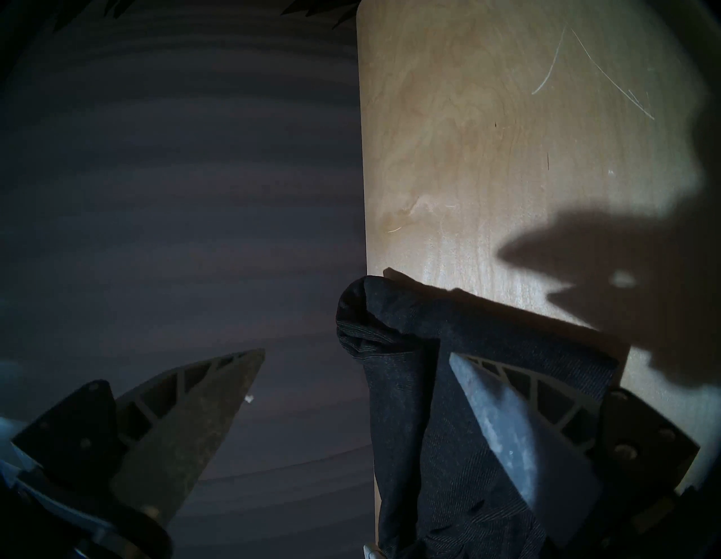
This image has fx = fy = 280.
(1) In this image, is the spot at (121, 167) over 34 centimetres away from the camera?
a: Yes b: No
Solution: a
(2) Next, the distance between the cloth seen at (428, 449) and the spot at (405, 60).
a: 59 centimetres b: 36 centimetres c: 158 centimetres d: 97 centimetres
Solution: b
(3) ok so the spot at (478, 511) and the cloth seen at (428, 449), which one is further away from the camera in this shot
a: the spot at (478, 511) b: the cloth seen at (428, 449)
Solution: b
